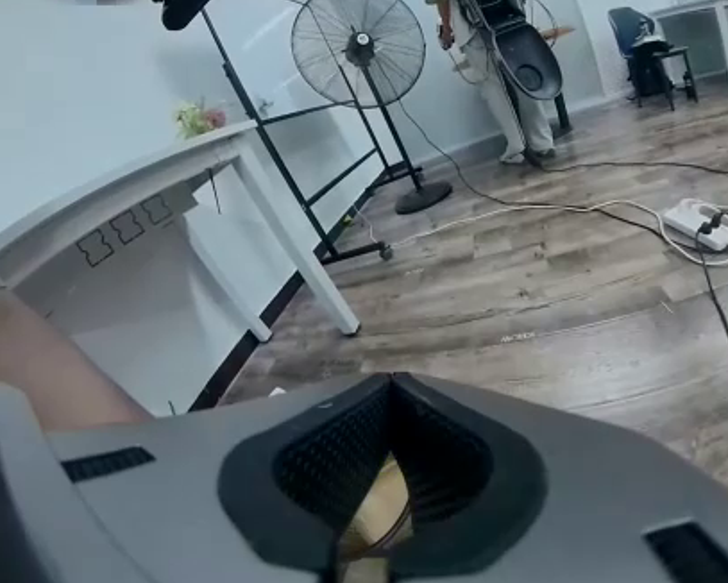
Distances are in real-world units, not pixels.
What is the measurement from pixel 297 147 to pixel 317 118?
1.595ft

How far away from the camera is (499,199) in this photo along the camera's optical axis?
1.223 meters

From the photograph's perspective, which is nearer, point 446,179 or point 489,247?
point 489,247

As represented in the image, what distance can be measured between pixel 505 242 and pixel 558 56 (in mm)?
2406

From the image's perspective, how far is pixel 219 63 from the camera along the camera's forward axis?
1179mm

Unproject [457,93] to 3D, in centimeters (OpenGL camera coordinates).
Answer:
(91.2, 195.7, -214.9)

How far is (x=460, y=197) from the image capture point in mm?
1481

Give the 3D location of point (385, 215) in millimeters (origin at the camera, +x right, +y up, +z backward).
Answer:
(149, 541, -1877)

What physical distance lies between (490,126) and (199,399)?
10.308ft

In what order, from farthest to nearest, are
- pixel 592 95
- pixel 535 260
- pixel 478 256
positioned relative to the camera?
1. pixel 592 95
2. pixel 478 256
3. pixel 535 260

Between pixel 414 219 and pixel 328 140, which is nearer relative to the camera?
pixel 414 219

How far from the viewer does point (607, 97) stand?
5.222 ft

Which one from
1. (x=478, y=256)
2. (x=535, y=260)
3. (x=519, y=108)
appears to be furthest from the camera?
(x=519, y=108)

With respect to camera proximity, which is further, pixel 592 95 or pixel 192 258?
pixel 592 95

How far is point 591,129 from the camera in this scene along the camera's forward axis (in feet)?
4.372

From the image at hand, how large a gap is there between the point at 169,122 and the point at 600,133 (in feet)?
8.380

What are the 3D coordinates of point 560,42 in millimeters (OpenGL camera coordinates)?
(1805, 2244, -1450)

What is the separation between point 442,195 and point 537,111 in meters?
0.797

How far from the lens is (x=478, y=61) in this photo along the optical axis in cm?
109.9

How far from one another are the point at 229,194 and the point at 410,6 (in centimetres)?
251.5

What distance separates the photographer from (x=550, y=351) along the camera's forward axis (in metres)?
0.562

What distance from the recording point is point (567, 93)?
5.732 feet

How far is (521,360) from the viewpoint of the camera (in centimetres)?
59.2
